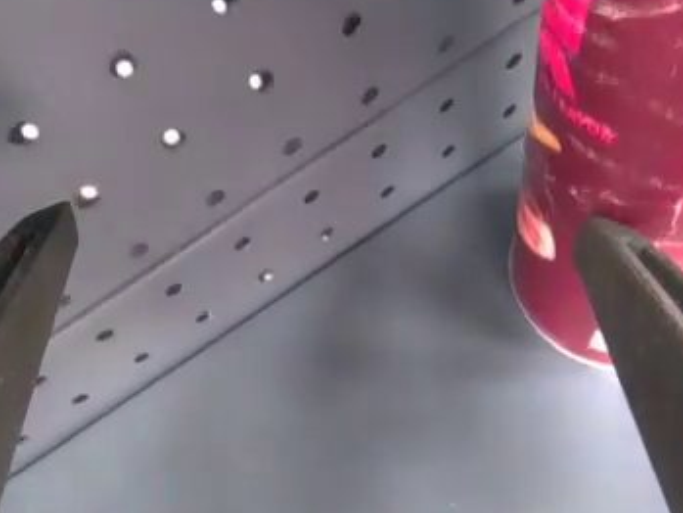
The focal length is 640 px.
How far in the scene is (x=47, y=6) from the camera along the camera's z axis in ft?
0.378

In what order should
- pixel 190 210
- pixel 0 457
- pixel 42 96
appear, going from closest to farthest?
pixel 0 457 < pixel 42 96 < pixel 190 210

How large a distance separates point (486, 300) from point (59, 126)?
0.141m

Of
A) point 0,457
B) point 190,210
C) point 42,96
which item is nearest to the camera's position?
point 0,457

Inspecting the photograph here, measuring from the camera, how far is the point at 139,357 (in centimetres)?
21.1

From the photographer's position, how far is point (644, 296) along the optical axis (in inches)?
4.25

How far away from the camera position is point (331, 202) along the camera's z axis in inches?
8.28

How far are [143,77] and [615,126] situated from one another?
92 mm

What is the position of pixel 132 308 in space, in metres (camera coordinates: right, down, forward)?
(-0.063, 0.016, 0.191)

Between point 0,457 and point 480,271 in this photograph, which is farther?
point 480,271

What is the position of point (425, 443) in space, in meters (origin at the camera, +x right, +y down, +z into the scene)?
(0.025, 0.056, 0.198)

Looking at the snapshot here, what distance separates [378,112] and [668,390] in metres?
0.115

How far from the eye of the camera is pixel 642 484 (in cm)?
18.5

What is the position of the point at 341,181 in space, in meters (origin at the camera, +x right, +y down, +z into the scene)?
(-0.001, -0.023, 0.204)

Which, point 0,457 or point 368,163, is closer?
point 0,457

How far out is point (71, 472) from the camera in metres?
0.213

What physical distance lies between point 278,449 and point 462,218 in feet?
0.329

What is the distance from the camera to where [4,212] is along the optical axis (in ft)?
0.462

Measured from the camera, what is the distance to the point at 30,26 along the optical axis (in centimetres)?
11.6

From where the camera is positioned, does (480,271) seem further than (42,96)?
Yes

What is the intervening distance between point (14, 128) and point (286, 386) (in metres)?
0.121

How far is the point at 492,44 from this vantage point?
7.70 inches

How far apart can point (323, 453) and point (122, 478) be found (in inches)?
2.69
